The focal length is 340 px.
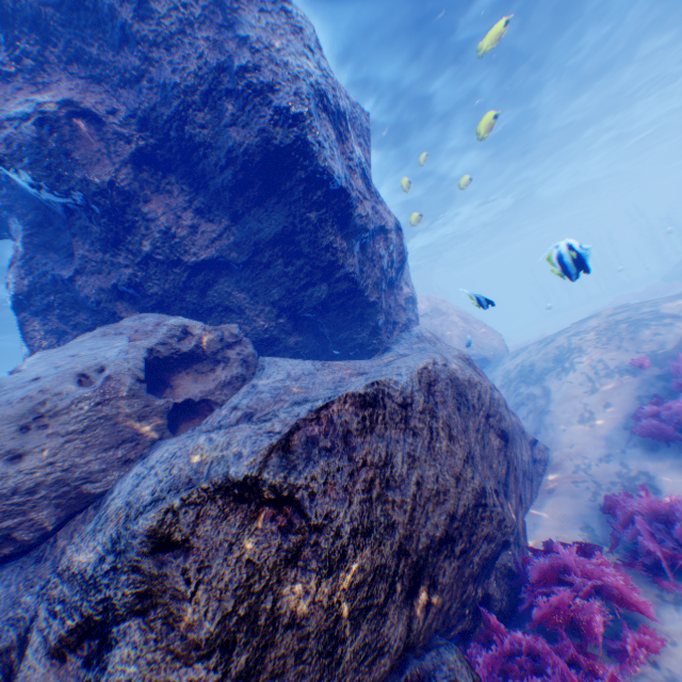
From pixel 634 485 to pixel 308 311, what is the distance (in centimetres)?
611

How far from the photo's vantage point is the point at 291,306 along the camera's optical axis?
243 inches

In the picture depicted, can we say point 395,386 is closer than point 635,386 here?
Yes

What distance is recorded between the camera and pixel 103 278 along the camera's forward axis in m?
5.14

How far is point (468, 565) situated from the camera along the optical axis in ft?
10.3

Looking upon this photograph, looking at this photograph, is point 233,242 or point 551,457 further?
point 551,457

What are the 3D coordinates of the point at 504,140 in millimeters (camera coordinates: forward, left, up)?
(20625, -9894, 12149)

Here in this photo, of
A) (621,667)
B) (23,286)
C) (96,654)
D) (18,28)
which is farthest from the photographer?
(23,286)

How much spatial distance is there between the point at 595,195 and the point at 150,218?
59053 millimetres

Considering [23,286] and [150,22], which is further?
[23,286]

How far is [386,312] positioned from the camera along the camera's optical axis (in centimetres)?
697

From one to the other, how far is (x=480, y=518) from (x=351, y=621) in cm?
169

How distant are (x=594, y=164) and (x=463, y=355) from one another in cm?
3919

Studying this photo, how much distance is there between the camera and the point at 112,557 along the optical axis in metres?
1.96

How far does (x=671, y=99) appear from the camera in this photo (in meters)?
25.5

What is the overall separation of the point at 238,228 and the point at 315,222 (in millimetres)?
1254

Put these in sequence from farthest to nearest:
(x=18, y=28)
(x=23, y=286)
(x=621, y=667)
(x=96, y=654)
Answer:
(x=23, y=286)
(x=18, y=28)
(x=621, y=667)
(x=96, y=654)

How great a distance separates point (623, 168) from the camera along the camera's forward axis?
1550 inches

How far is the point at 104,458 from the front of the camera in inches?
136

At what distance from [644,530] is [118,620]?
18.8 ft

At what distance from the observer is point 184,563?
1.84 meters

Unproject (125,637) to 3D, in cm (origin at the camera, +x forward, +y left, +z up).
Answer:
(176, 112, -153)

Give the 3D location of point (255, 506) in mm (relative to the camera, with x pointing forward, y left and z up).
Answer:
(2100, 528, -1020)
